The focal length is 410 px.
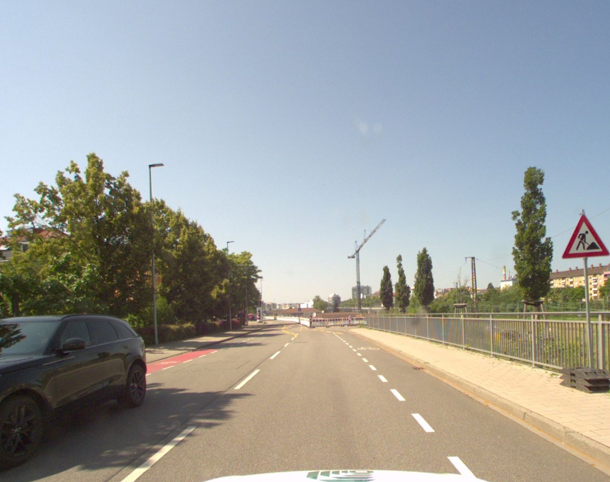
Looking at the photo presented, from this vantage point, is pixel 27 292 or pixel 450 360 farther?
pixel 27 292

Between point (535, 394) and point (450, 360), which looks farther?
point (450, 360)

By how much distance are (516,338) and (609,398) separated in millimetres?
4672

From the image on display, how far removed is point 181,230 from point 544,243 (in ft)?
90.1

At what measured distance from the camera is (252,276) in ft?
263

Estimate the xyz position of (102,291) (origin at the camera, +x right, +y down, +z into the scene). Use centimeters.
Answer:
(-1075, 273, 2268)

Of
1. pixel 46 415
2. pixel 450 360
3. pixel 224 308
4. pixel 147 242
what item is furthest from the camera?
pixel 224 308

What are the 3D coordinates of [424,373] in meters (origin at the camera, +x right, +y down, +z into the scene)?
(3.12, 3.34, 10.09)

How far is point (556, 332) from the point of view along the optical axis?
27.2 ft

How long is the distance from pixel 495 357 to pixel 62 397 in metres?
10.5

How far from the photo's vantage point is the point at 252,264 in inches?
3133

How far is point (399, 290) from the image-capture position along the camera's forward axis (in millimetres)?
33468

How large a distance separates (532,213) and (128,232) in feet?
66.8

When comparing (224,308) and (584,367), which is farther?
(224,308)

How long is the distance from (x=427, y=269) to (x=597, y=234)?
20.4 metres

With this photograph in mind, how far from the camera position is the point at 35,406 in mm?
4770

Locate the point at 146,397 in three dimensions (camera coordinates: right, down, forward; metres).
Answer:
(-2.93, 2.86, 7.51)

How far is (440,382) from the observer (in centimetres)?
850

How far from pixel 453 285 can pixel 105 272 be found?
18.6 meters

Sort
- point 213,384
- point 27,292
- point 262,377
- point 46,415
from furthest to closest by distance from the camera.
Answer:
point 27,292 → point 262,377 → point 213,384 → point 46,415

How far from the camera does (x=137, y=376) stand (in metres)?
7.32

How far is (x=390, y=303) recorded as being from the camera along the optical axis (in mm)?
40259

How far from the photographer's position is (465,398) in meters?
6.79
